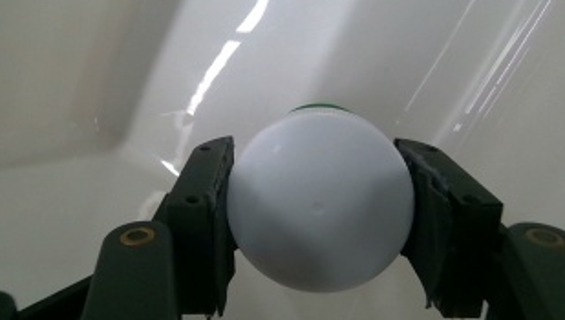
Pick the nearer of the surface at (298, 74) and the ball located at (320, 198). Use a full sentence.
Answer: Out of the surface at (298, 74) and the ball located at (320, 198), closest to the camera is the ball located at (320, 198).
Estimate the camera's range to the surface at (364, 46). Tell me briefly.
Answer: The depth of the surface at (364, 46) is 166 millimeters.
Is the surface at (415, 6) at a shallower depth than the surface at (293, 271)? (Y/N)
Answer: N
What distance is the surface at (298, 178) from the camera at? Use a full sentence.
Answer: The camera sees the surface at (298, 178) at a depth of 90 millimeters.
